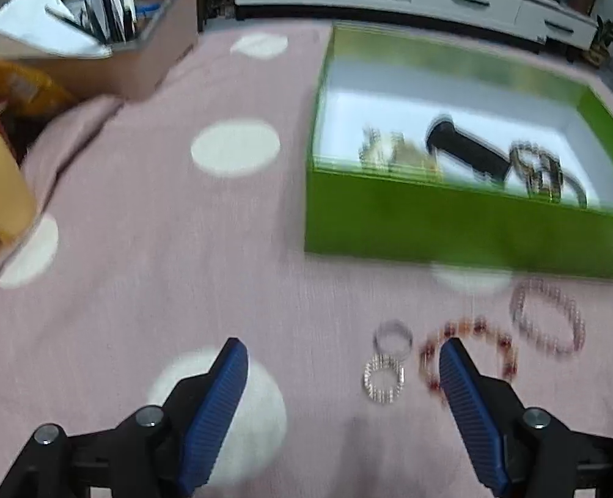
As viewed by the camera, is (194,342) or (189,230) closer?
(194,342)

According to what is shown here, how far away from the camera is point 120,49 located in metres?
0.284

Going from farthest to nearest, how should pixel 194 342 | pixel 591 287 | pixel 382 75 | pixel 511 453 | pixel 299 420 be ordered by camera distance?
1. pixel 382 75
2. pixel 591 287
3. pixel 194 342
4. pixel 299 420
5. pixel 511 453

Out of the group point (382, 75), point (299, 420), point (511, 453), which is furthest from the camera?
point (382, 75)

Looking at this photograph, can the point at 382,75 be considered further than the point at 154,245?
Yes

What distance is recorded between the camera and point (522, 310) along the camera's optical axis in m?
0.210

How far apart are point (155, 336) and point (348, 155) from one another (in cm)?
19.3

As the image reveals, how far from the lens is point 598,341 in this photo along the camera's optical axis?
195 mm

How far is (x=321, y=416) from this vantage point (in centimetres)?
17.4

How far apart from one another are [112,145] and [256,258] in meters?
0.185

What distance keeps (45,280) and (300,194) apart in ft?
0.629

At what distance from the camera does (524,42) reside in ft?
5.294

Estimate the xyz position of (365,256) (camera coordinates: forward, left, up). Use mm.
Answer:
(229, -36, -5)

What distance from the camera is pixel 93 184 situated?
265 mm

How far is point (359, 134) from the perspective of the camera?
1.005 ft

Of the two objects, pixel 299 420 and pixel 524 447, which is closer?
pixel 524 447

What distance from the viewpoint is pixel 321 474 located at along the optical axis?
15.6 cm

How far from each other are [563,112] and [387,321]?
0.318 meters

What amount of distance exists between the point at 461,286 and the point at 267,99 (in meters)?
0.245

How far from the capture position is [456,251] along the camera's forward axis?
215mm

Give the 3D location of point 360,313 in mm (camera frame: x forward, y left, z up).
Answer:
(209, -30, -37)

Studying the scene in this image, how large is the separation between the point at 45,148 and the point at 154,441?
1.029 ft

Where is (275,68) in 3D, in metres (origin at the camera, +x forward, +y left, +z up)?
(0.379, 0.037, 0.198)
